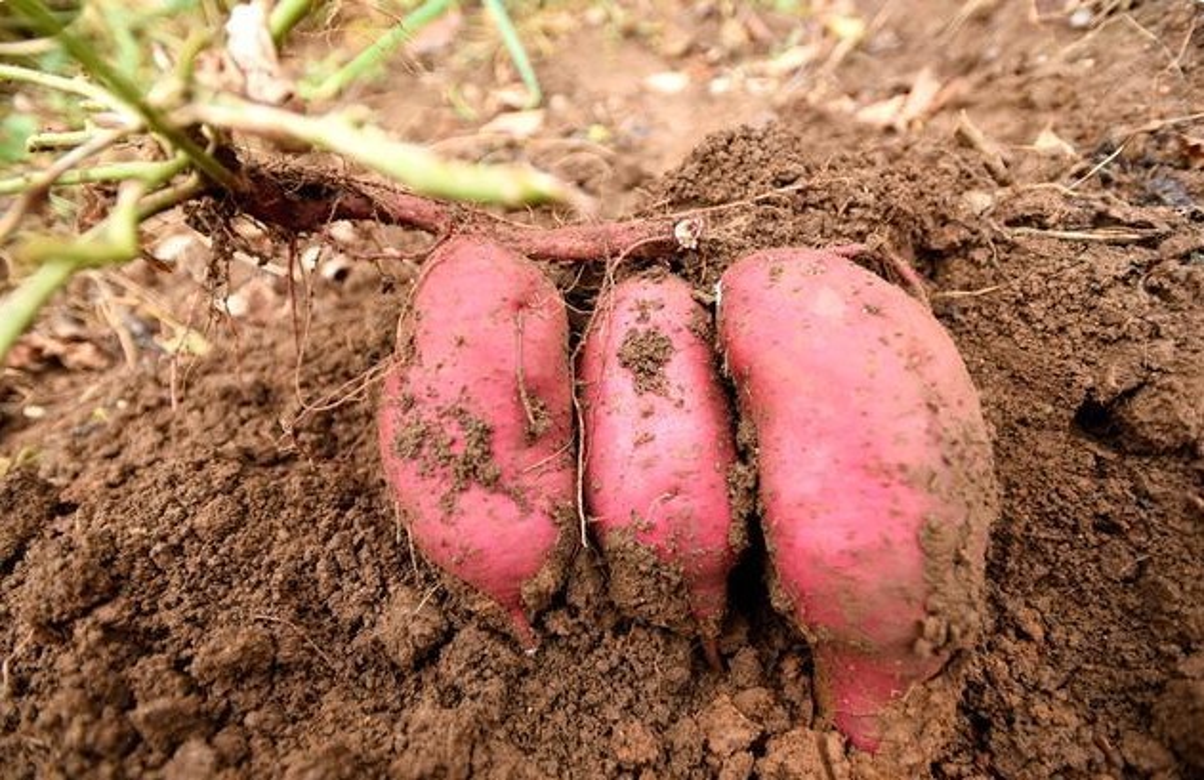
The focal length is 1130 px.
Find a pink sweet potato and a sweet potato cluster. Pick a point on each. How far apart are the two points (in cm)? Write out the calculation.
Pink sweet potato: pixel (861, 472), depth ≈ 37.3 cm
Sweet potato cluster: pixel (678, 456), depth ≈ 40.3 cm
Offset in the image plane ≈ 5.9 cm
Depth offset = 40.3 - 37.3 = 3.0 cm
Distance = sqrt(offset in the image plane^2 + depth offset^2) = sqrt(5.9^2 + 3.0^2) = 6.6 cm
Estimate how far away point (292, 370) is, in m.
0.515
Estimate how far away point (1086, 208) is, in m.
0.481
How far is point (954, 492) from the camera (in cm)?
37.3
